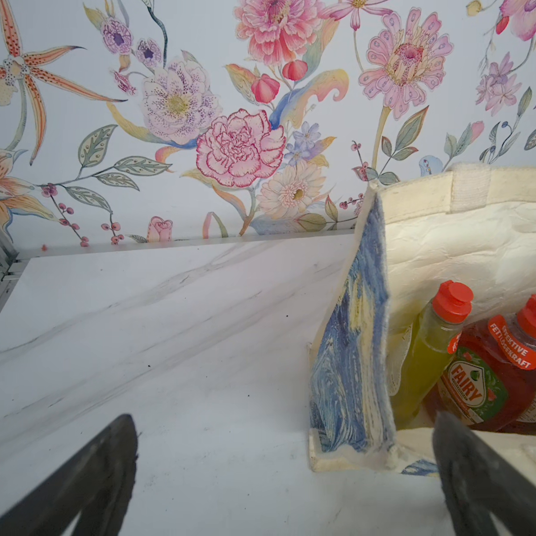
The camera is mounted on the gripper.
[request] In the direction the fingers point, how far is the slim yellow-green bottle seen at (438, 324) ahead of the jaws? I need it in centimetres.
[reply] ~15.0 centimetres
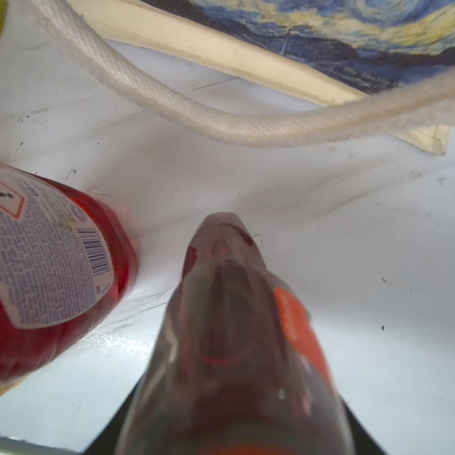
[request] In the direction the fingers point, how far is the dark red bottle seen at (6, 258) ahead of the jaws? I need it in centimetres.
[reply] ~1.1 centimetres
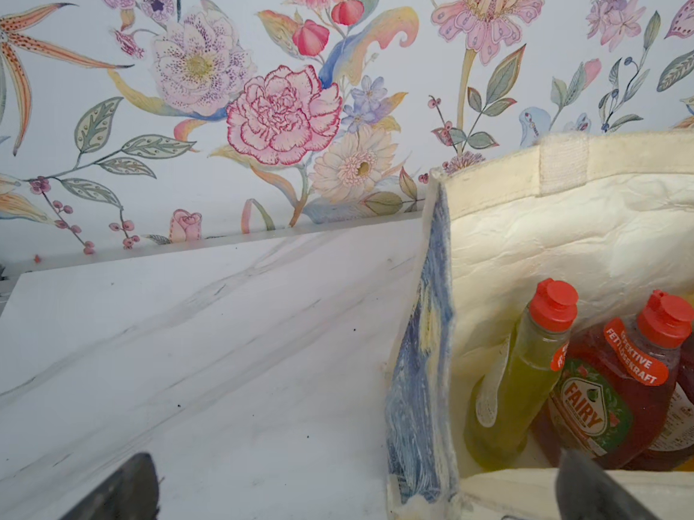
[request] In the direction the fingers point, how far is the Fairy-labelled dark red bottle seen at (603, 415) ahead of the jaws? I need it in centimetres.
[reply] ~16.7 centimetres
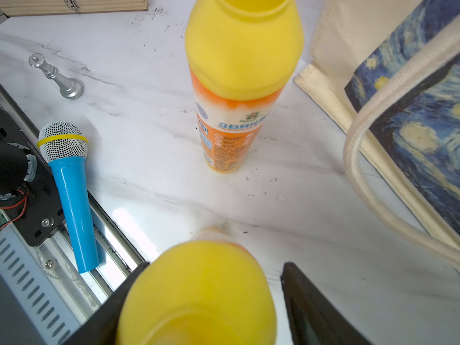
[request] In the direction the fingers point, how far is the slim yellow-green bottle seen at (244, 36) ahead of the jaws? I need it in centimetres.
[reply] ~2.0 centimetres
